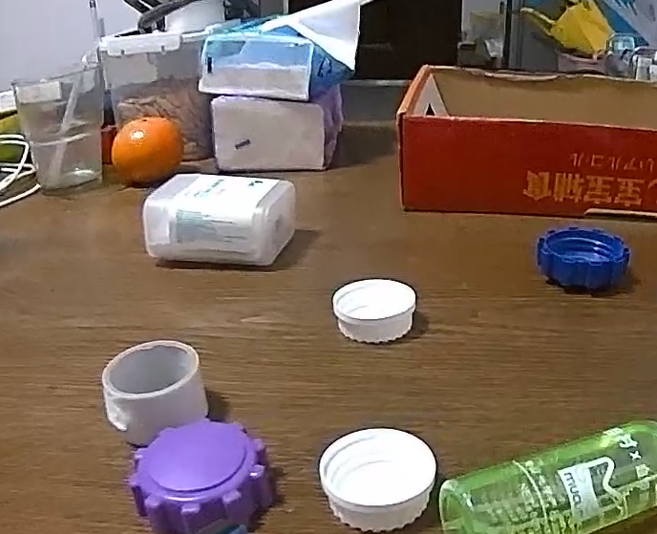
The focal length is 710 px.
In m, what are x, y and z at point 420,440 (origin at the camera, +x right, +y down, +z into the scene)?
(0.037, 0.070, 0.282)

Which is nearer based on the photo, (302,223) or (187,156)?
(302,223)

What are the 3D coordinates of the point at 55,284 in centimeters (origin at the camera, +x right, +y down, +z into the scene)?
(-18.2, 0.7, 45.0)

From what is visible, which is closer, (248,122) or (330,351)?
(330,351)

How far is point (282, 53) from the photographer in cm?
57.9

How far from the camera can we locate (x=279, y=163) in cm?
61.8

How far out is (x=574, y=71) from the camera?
2.65 m

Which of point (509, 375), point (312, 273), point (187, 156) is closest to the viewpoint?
point (509, 375)

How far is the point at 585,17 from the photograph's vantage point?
255.5cm

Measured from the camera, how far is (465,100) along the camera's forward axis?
693mm

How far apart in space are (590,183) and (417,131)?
12.7cm

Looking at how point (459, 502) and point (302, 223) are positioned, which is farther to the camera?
point (302, 223)

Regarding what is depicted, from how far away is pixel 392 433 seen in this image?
0.26m

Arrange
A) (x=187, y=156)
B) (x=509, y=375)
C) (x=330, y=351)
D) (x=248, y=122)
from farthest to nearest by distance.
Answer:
(x=187, y=156) > (x=248, y=122) > (x=330, y=351) > (x=509, y=375)

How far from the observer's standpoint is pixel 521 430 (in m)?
0.28

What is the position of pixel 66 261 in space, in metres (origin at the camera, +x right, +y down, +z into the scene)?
(-0.186, -0.008, 0.481)

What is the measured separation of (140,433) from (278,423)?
0.06m

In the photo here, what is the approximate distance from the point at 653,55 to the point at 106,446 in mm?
2083

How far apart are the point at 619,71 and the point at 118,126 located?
1.89 metres

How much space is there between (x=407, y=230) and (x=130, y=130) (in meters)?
0.28

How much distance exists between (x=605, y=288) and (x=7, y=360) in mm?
342

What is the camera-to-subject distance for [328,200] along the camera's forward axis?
1.801 feet

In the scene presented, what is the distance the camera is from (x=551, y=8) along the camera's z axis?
2743mm
